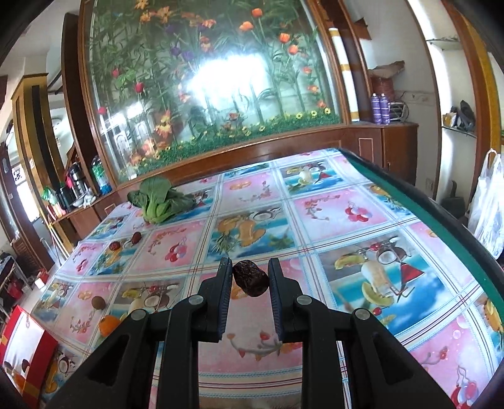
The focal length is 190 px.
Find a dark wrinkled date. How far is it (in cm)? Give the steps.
Location: (251, 278)
Edge pixels: (235, 263), (264, 292)
Size in the image = √((264 − 235)² + (292 − 263)²) = 41 px
Actual size ≈ 2.6 cm
Distance from the camera = focal length × actual size / size in the image = 190 × 2.6 / 41 = 12.0 cm
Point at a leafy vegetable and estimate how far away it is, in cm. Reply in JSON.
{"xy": [160, 202], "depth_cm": 39.2}
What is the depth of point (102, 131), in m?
1.090
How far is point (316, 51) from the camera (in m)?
0.939
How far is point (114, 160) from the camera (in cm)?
121.8
